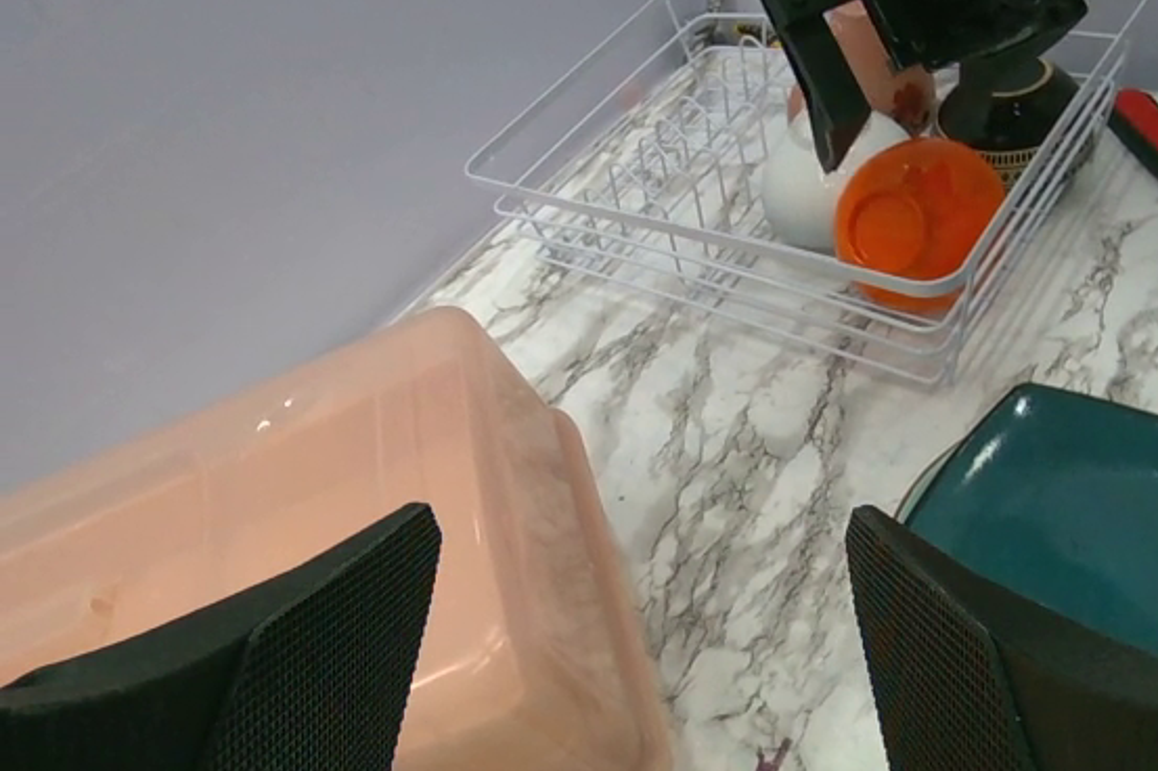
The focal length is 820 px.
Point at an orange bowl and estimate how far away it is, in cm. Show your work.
Location: (914, 210)
Opposite edges: (877, 269), (955, 143)
Size in pixels = √((955 - 877)² + (269 - 143)²) = 148 px
Physical size ≈ 9.2 cm
Depth = focal length × physical size / size in pixels = 820 × 9.2 / 148 = 51.0 cm
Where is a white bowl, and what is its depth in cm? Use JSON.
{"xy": [803, 195], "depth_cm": 57.0}
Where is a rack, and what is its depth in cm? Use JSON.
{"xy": [631, 170], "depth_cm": 78.1}
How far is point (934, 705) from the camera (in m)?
0.100
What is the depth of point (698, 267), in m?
0.659
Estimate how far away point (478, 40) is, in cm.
71.8
